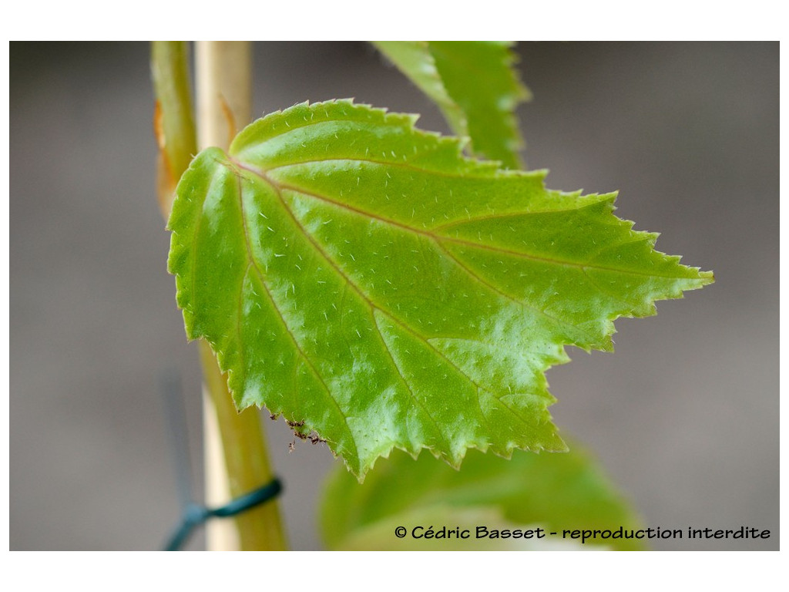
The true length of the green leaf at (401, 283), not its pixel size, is 3.2 inches.
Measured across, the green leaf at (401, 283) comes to 2.1 inches.
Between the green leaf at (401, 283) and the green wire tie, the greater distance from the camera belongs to the green wire tie.
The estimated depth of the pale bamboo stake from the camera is 7.3 inches.
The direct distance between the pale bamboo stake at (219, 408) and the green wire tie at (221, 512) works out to 0.9 inches.
